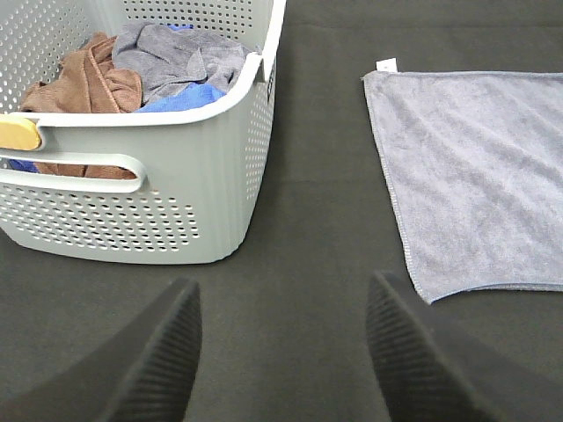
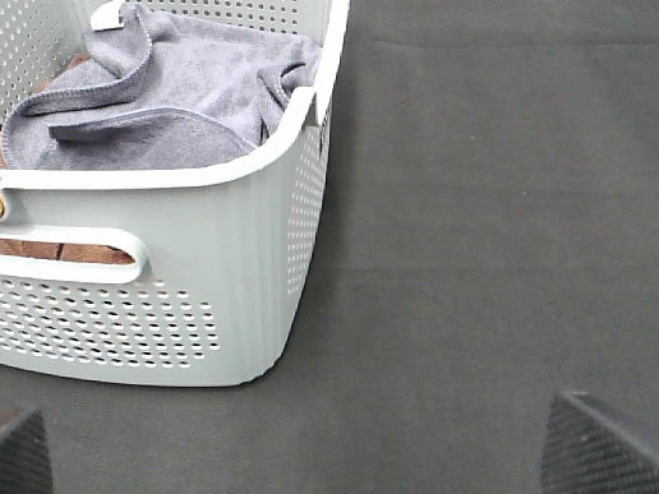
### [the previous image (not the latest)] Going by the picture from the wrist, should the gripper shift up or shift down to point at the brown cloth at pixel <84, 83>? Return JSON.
{"answer": "up"}

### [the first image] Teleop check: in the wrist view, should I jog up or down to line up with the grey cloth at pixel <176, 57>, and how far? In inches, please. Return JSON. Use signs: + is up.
{"up_in": 1.5}

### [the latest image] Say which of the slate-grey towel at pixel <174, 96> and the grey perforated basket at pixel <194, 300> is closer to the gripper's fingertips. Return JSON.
{"answer": "grey perforated basket"}

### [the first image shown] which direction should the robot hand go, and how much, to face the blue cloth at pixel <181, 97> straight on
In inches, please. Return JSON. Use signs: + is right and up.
{"right_in": -3.9, "up_in": 0.1}

